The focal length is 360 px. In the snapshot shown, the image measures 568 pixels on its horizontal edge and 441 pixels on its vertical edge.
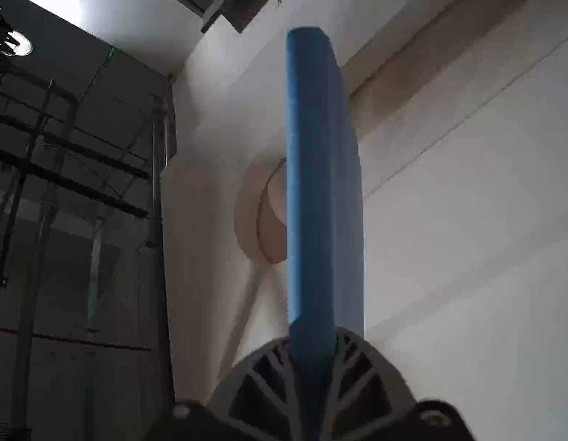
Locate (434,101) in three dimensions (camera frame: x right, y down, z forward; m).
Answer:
(0.700, -0.570, 1.611)

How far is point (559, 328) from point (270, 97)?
1979 millimetres

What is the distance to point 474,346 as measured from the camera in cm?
115.4

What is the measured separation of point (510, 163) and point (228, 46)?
322.0 cm

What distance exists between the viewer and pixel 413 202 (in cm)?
131.2

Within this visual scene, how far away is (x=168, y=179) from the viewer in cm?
307.2

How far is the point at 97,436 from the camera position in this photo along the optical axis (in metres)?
3.146

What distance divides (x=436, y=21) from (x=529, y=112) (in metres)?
0.930

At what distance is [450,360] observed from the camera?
1.199 m

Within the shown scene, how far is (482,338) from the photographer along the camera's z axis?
1144 mm

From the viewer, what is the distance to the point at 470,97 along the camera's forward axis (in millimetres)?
1479

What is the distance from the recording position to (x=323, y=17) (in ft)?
7.051

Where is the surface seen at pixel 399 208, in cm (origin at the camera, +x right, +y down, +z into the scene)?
(44.5, -5.1, 135.1)

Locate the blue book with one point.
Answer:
(320, 185)

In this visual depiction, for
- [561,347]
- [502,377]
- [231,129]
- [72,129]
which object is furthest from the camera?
[72,129]

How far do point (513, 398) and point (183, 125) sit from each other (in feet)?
11.935

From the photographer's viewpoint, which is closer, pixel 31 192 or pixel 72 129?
pixel 31 192

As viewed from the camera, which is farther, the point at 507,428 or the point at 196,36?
the point at 196,36
